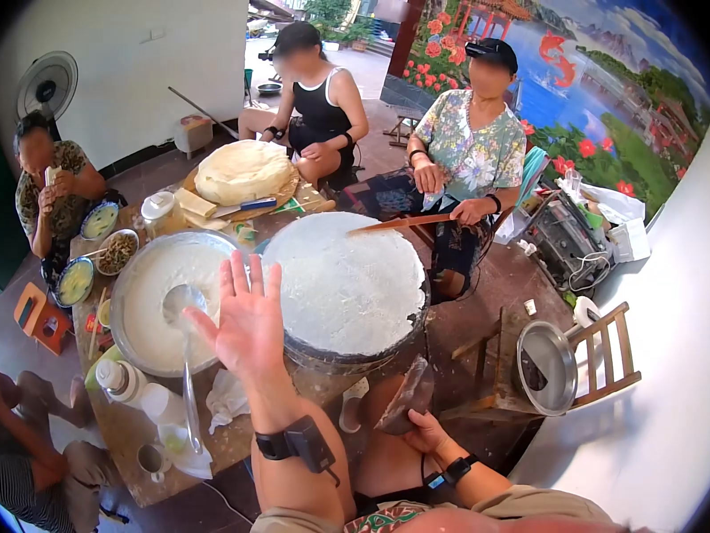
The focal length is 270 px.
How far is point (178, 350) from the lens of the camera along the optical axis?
1.499 feet

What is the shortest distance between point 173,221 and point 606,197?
2.401 metres

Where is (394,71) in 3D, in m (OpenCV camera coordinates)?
(0.466, -2.227, 2.520)

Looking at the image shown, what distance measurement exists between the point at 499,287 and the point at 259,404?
1.536m

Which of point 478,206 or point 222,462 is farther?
point 478,206

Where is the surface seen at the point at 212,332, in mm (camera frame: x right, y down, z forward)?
(-159, 72, 268)

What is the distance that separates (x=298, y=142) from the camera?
4.365 feet

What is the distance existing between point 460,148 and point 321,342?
2.528 ft

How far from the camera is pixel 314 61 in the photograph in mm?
855

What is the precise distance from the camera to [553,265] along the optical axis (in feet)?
5.003

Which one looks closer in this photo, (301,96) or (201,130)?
(301,96)

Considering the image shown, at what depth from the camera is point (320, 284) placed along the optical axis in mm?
541

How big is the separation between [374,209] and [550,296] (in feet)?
4.568

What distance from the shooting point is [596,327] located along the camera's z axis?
639 mm

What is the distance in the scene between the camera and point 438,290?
0.911 metres

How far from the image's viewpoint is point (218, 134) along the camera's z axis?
1.832 meters

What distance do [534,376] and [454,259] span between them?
476 mm

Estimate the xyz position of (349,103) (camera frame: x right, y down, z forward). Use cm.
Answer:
(-1.9, -69.8, 102.2)

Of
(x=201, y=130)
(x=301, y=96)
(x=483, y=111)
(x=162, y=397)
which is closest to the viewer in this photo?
(x=162, y=397)

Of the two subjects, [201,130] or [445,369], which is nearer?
[445,369]

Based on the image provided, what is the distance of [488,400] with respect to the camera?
694mm

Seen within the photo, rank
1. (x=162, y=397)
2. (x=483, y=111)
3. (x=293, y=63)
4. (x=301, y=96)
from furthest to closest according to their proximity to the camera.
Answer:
(x=301, y=96) > (x=293, y=63) > (x=483, y=111) > (x=162, y=397)

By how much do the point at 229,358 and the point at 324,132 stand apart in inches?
47.72
